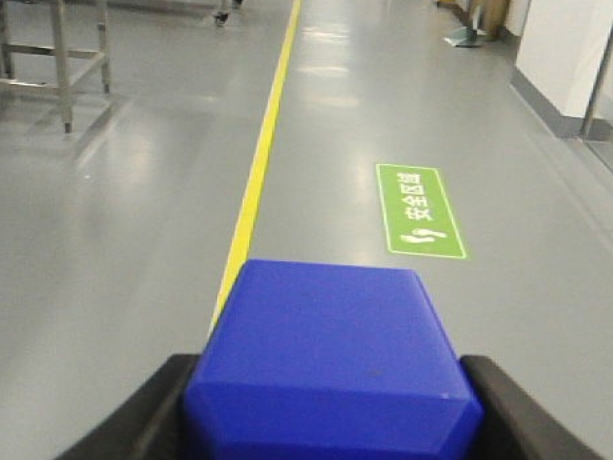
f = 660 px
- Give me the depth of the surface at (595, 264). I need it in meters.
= 2.22
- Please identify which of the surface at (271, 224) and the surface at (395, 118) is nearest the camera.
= surface at (271, 224)
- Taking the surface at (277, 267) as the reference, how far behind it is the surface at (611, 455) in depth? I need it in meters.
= 1.31
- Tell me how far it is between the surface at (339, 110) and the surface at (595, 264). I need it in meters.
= 1.63
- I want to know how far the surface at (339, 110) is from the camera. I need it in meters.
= 3.41
